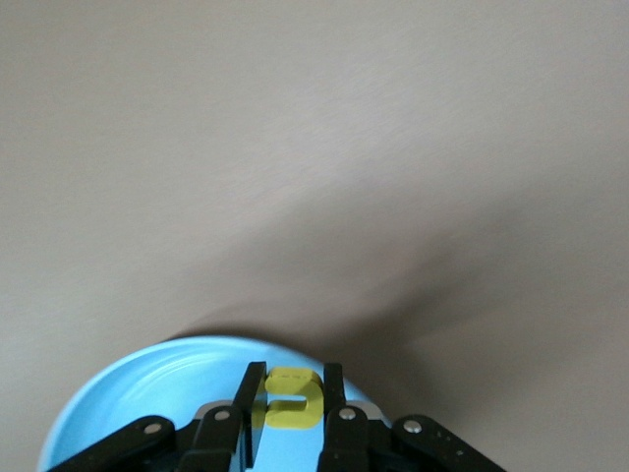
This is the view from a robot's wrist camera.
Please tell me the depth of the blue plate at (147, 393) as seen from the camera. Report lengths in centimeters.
About 20.1 cm.
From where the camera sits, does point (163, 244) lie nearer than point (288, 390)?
No.
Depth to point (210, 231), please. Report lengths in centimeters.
About 19.8 cm.
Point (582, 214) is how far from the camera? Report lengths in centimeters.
About 18.1 cm.
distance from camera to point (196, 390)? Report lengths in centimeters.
About 20.1 cm.
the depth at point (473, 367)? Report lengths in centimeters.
About 19.5 cm.
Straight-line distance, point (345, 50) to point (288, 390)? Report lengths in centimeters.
About 15.5 cm.
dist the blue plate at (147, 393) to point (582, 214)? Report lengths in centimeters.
About 23.8 cm.
